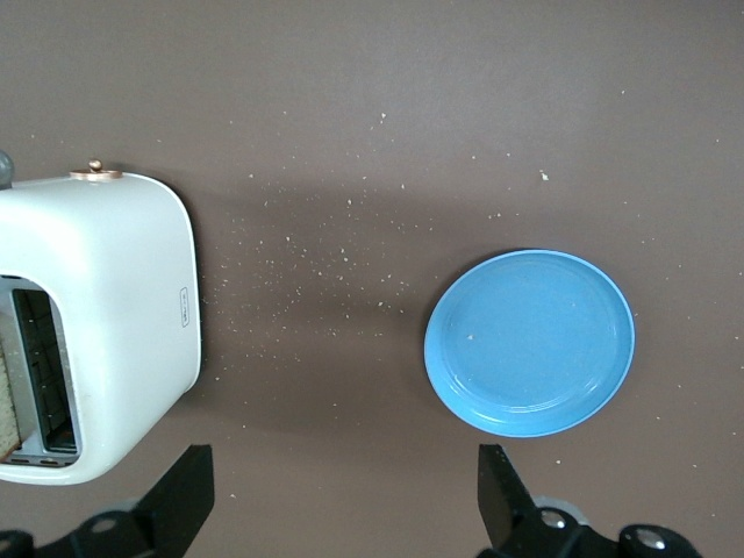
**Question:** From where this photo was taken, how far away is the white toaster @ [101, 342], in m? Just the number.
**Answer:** 0.306

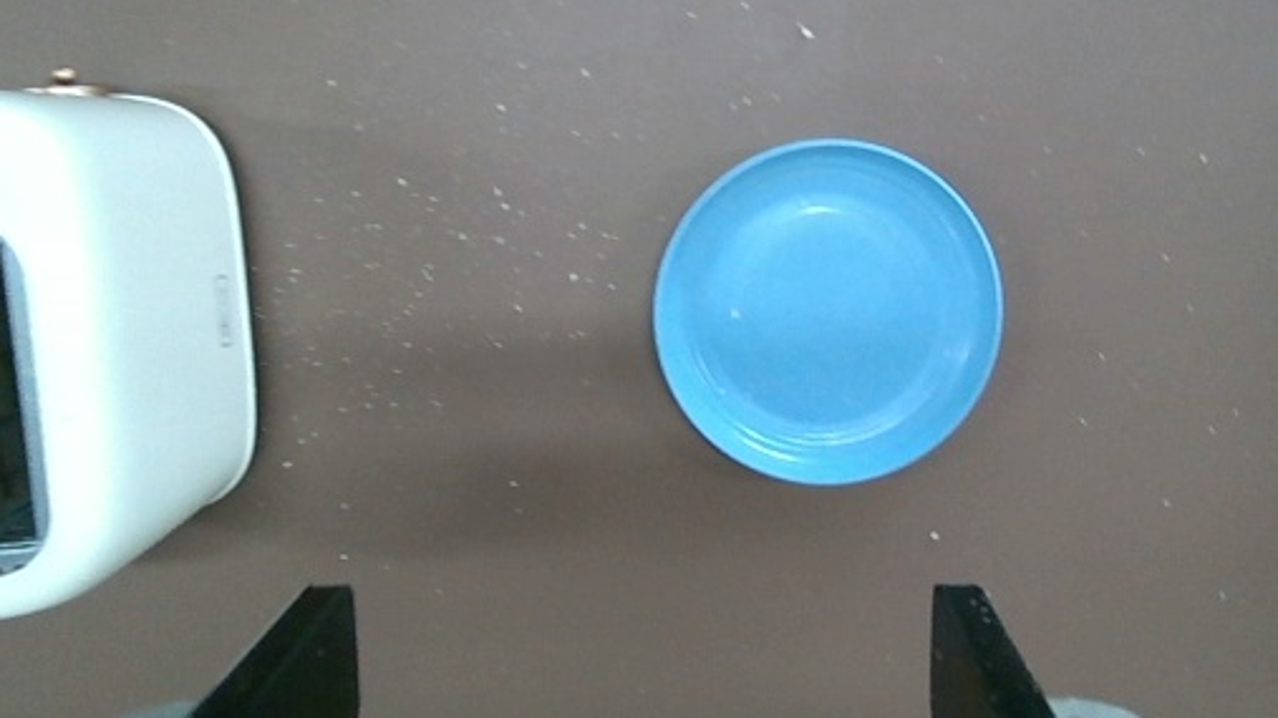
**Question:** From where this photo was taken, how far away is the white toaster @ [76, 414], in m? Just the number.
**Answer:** 0.395

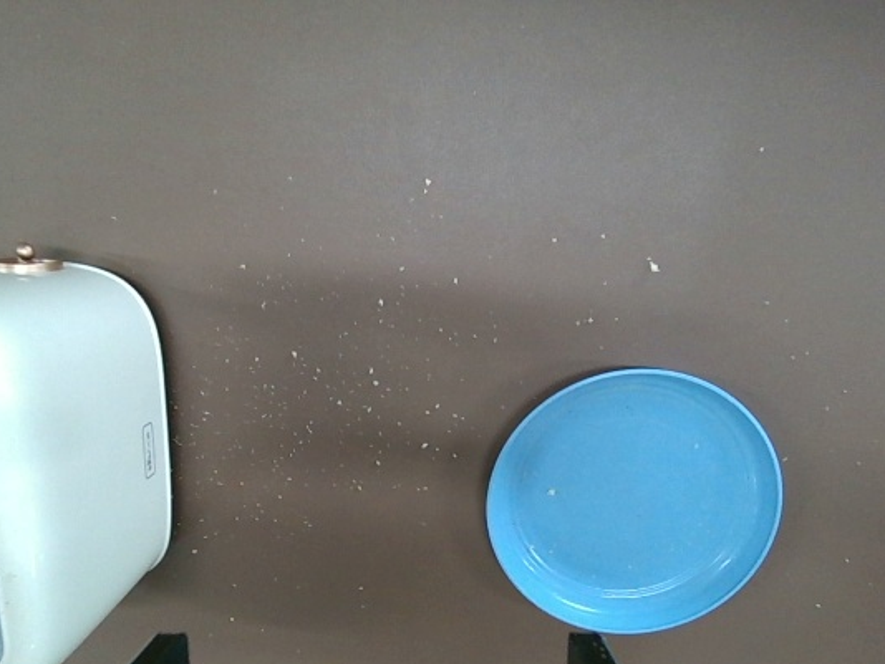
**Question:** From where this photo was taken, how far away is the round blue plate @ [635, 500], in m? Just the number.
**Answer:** 0.453

